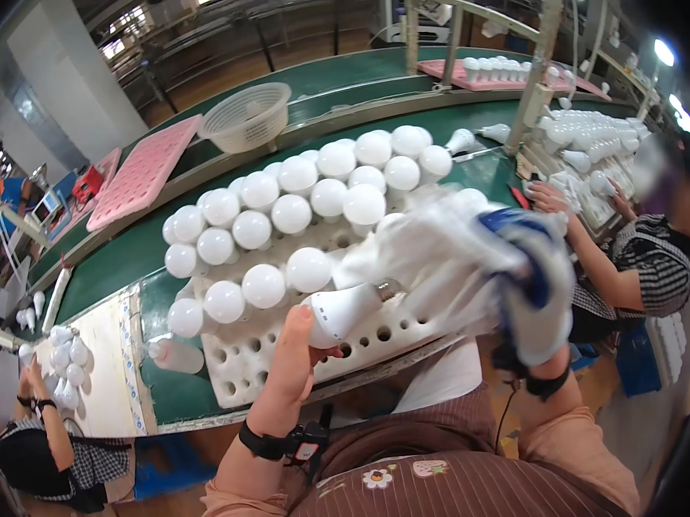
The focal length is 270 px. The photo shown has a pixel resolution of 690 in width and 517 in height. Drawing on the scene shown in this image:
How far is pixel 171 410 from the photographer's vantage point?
41.3cm

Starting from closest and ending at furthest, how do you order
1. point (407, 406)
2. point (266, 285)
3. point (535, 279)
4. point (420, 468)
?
point (535, 279) < point (420, 468) < point (266, 285) < point (407, 406)

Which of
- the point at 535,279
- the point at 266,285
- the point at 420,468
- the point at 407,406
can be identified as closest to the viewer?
the point at 535,279

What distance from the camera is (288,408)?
0.261m

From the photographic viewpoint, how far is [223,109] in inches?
24.76

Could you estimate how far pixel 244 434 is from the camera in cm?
24.9

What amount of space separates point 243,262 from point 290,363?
275 millimetres

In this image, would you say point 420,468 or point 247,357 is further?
point 247,357

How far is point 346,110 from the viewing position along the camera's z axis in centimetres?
70.3

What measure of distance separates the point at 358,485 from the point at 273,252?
400 millimetres

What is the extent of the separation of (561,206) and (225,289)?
78.9cm

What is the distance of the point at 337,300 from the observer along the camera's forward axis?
0.282 meters

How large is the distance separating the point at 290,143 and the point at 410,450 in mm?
771

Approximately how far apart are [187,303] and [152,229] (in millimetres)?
500

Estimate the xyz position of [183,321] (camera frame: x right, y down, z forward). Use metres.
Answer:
(-0.255, 0.099, 0.355)

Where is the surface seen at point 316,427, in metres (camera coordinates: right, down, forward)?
(-0.034, 0.223, 0.298)

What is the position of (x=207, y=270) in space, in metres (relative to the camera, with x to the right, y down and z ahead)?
(-0.270, 0.022, 0.472)

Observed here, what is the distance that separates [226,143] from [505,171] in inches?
31.08

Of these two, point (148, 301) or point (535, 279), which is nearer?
point (535, 279)

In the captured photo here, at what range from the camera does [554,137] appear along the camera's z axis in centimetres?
54.3

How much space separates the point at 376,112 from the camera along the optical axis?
2.390 feet

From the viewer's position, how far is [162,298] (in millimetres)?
536

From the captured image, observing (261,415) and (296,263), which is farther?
(296,263)
